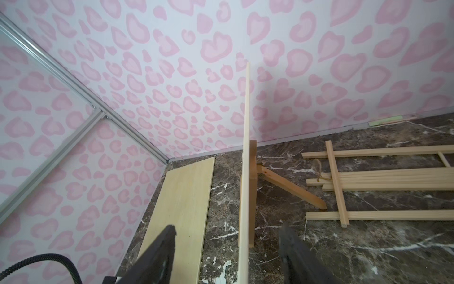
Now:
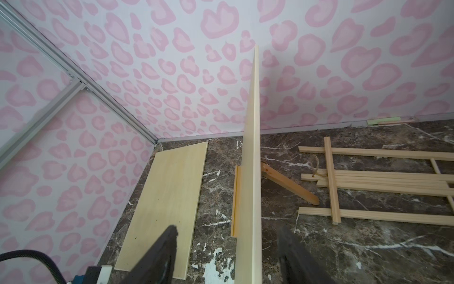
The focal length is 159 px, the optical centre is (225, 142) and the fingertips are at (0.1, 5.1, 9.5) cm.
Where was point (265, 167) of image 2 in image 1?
[263, 169]
